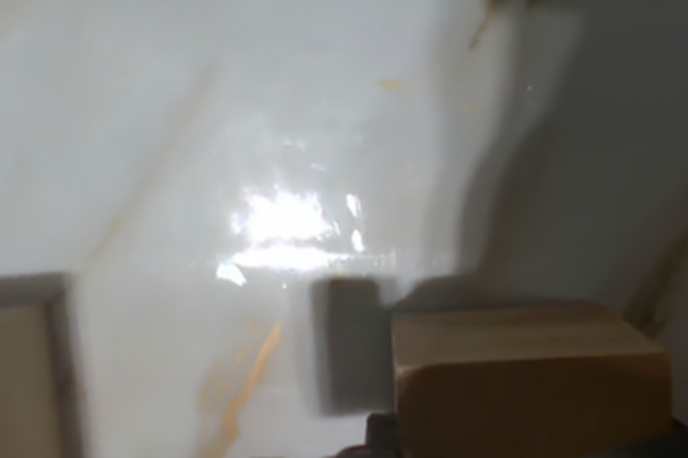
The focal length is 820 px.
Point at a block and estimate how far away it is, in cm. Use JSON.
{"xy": [533, 386], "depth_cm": 17.0}
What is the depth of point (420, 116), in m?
0.22
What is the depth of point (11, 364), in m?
0.21
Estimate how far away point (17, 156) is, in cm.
22.6
